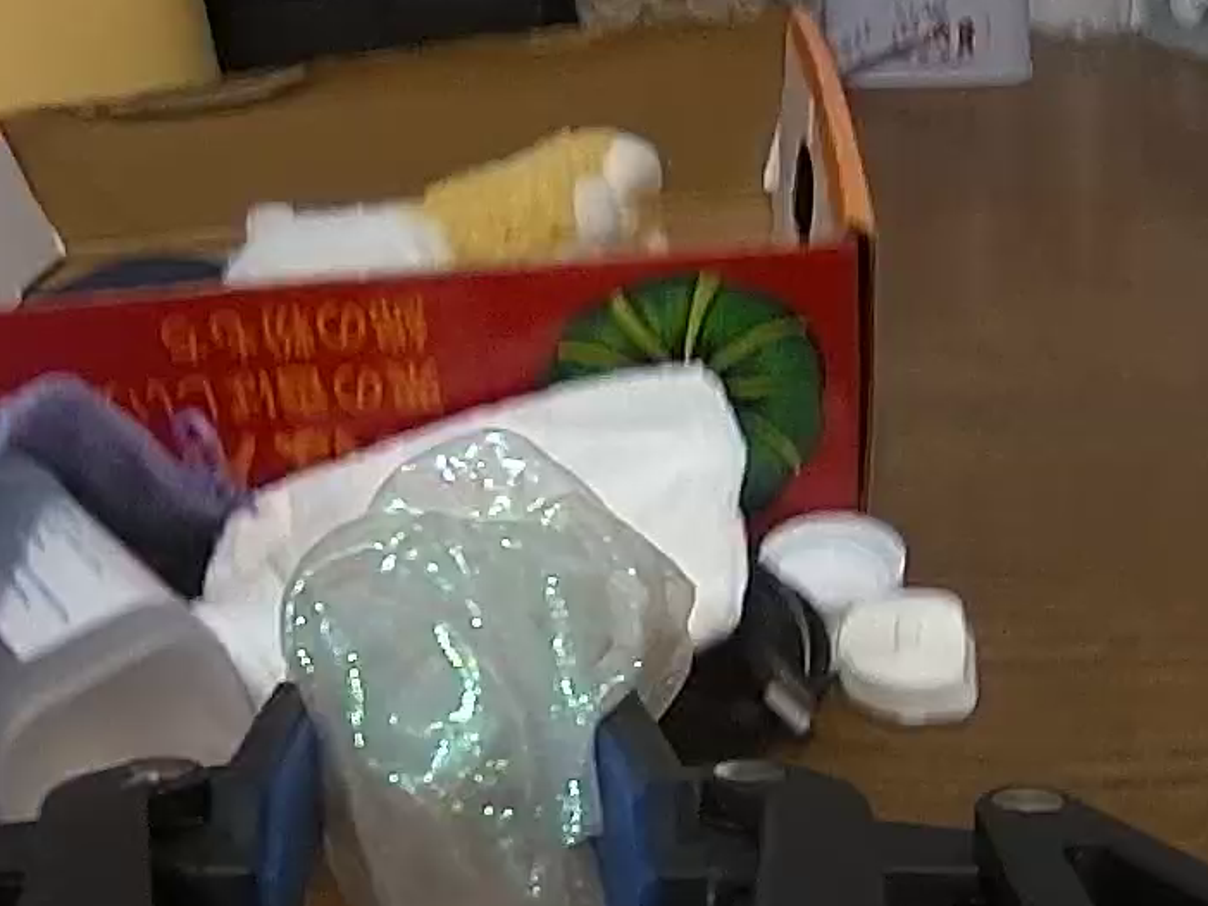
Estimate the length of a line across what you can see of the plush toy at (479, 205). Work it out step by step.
Real size ≈ 12.1 cm
Edges: (245, 236), (660, 182)
Size in the image = √((660 − 245)² + (236 − 182)²) = 418 px
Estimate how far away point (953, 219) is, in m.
0.422
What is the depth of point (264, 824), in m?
0.101
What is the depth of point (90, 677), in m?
0.169
